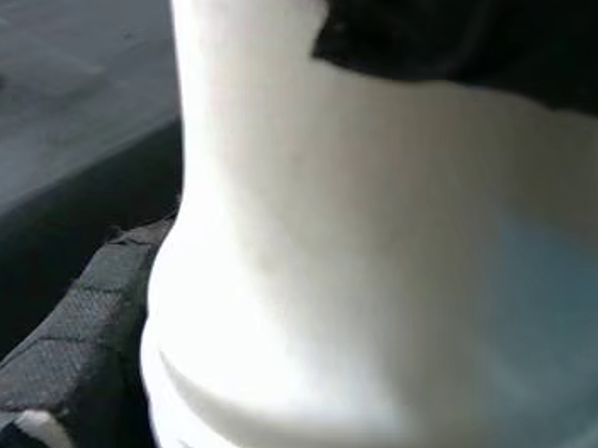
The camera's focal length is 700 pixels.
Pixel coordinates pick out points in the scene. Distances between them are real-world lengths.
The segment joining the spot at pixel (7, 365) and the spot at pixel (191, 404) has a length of 2 cm.
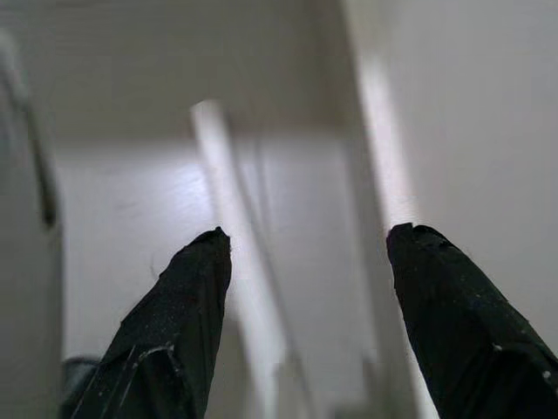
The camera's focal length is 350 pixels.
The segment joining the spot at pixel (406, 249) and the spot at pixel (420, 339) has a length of 2 cm.
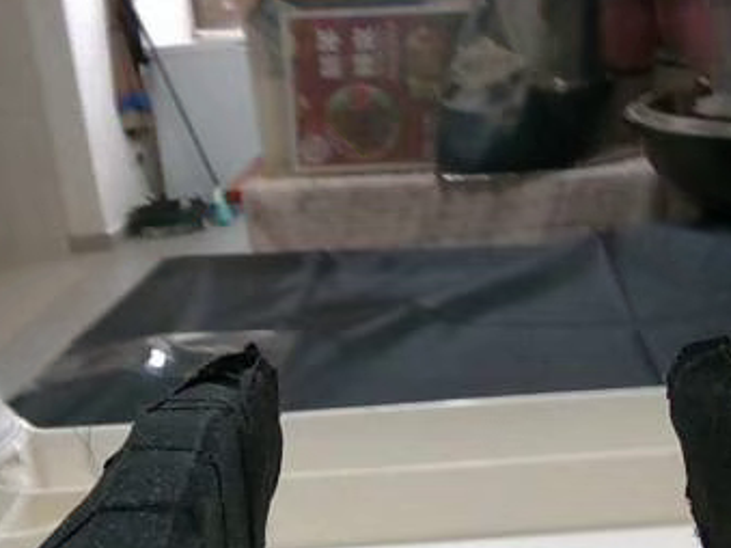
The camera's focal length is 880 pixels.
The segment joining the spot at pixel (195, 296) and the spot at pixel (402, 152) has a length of 48 cm.
